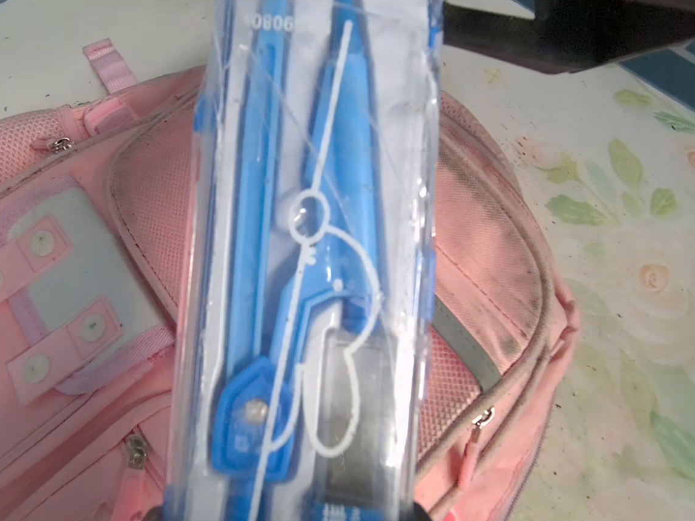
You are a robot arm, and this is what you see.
Relative to the camera, the spot at pixel (x=221, y=138) sits at a depth of 7.9 centimeters.
The actual distance between the spot at pixel (x=470, y=361) and the spot at pixel (x=2, y=419) is close to 22.0 centimeters.
The spot at pixel (x=2, y=419) appears at a camera distance of 16.7 centimeters.
Of the two, the spot at pixel (x=53, y=347) and the spot at pixel (x=276, y=43), the one nearest the camera is the spot at pixel (x=276, y=43).
The estimated depth of the spot at pixel (x=668, y=230) from the camera is 41.5 centimeters.
From the lens, the spot at pixel (x=470, y=361) is about 18.5 centimeters away.
From the viewpoint of this photo, the spot at pixel (x=287, y=222) is 7.7 centimeters away.
The Euclidean distance from the spot at pixel (x=668, y=230) to the spot at pixel (x=221, y=138) measures 45.3 centimeters.
